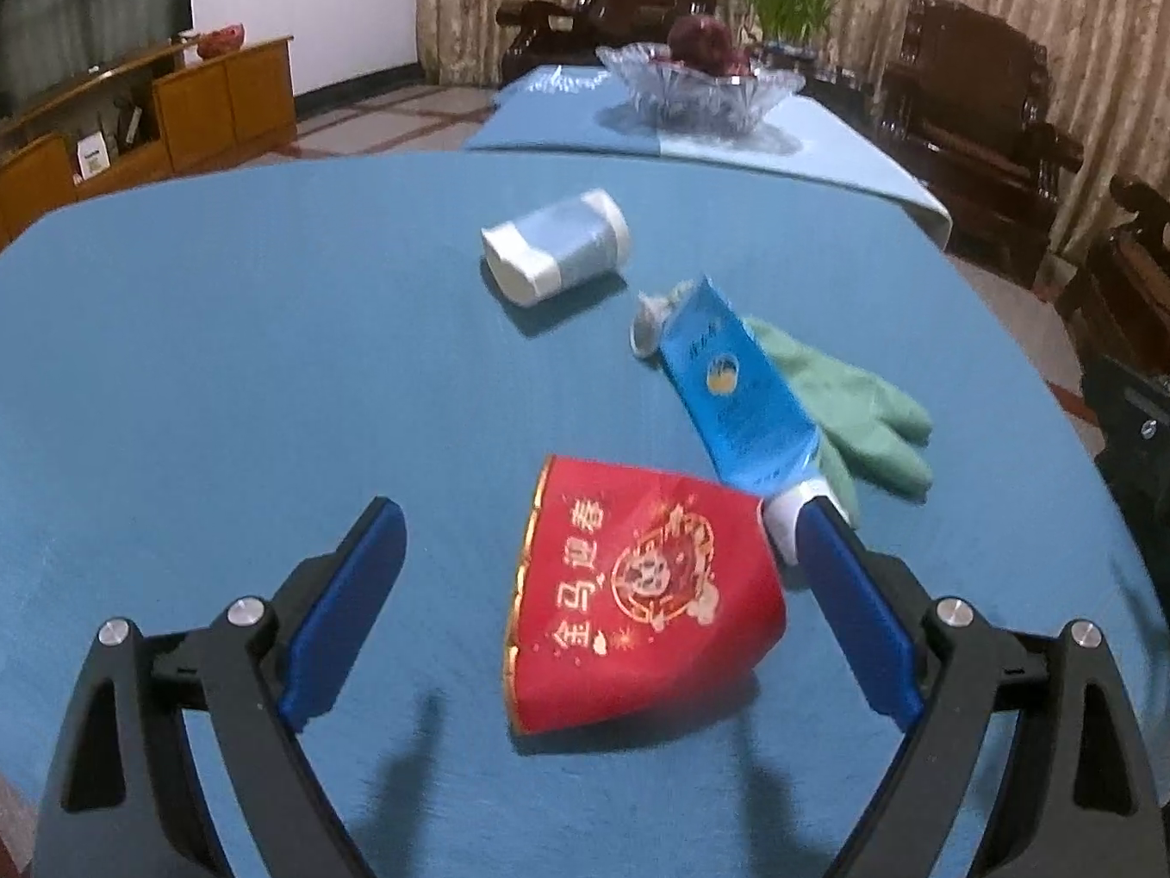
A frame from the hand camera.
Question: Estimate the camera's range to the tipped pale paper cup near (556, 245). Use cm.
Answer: About 29.1 centimetres.

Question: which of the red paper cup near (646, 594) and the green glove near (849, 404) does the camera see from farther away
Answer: Probably the green glove.

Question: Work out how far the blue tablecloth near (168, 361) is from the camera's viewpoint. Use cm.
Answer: Estimated at 24.4 centimetres.

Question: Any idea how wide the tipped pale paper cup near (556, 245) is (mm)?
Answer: Somewhere near 84 millimetres.

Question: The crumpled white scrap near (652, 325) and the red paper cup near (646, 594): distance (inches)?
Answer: 6.2 inches or so.

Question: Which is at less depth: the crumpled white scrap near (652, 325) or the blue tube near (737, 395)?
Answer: Should be the blue tube.

